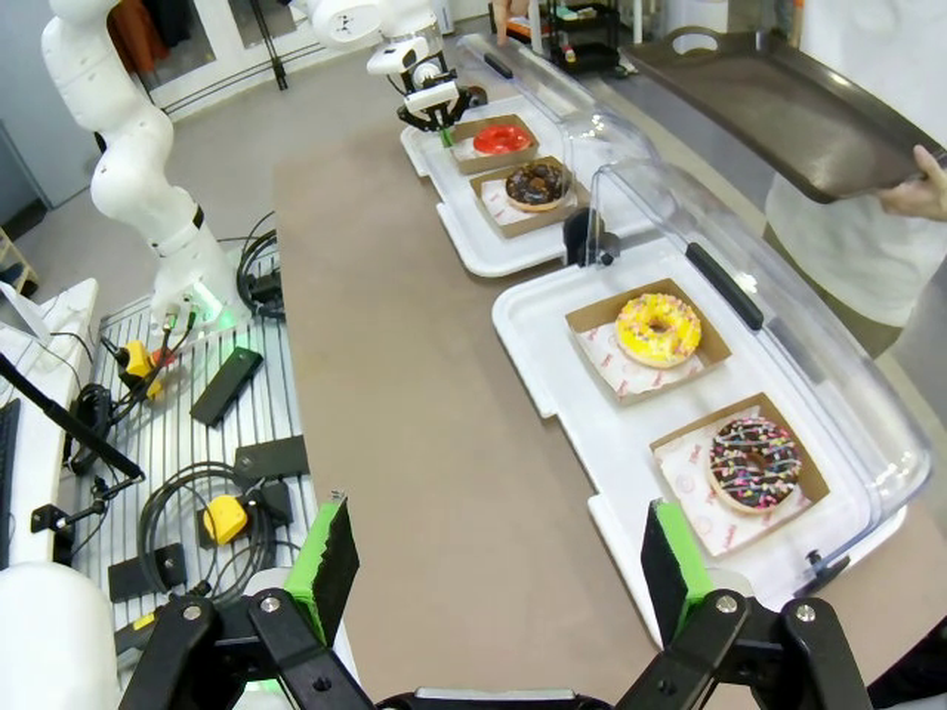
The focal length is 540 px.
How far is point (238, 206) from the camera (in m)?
2.43
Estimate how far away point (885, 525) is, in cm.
39.6
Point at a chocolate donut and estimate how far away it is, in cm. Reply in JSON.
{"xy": [534, 188], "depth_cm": 75.1}
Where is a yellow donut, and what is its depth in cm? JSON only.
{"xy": [656, 326], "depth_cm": 57.3}
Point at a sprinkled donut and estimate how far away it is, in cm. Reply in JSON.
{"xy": [755, 454], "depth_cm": 45.2}
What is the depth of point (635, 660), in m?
0.40
